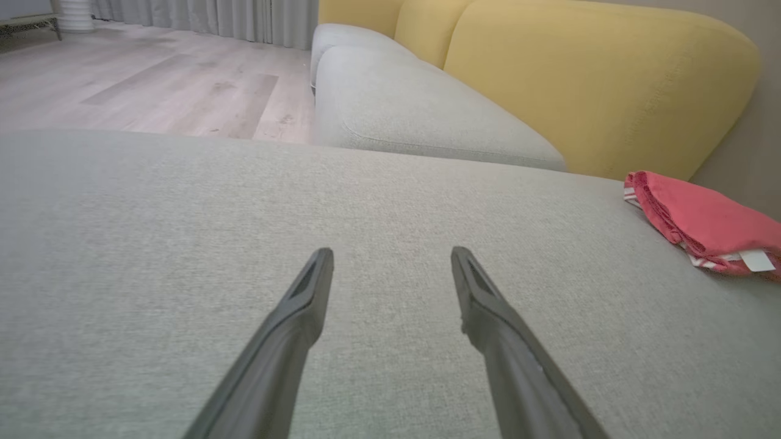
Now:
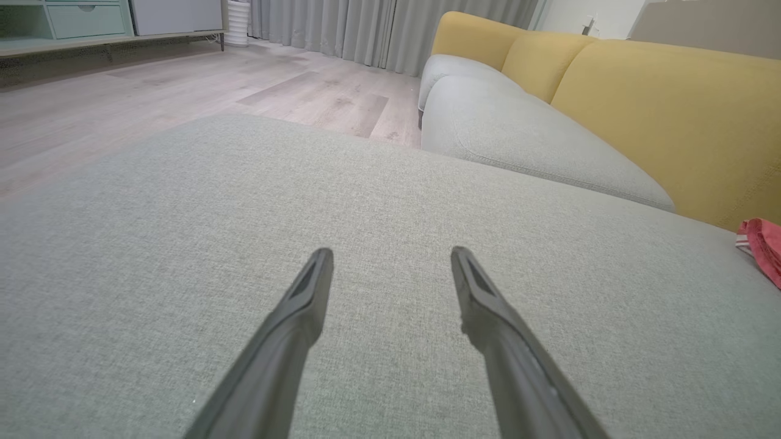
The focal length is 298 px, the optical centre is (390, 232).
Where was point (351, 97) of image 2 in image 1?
[233, 80]
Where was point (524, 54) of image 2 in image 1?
[412, 18]
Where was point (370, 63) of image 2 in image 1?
[253, 39]
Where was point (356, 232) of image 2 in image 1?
[135, 313]
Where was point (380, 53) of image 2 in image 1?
[263, 26]
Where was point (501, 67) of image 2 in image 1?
[393, 33]
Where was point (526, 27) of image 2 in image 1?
out of view
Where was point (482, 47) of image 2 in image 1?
[370, 14]
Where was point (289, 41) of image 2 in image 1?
[150, 21]
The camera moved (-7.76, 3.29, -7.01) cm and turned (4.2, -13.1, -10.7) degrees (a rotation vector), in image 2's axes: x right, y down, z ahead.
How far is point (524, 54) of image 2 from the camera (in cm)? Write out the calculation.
Match in image 1: (412, 18)
Lens distortion: small
With the camera's turn undone = (412, 18) rotated by (-4.2, 13.1, 10.7) degrees = (518, 52)
Shift in x = 518 − 524 = -6 px, too small to triangulate
Depth by eye ≈ 204.0 cm
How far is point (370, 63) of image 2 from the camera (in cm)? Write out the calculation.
Match in image 1: (253, 39)
Lens distortion: small
With the camera's turn undone = (253, 39) rotated by (-4.2, 13.1, 10.7) degrees = (364, 65)
Shift in x = 364 − 370 = -6 px, too small to triangulate
Depth by eye ≈ 341.1 cm
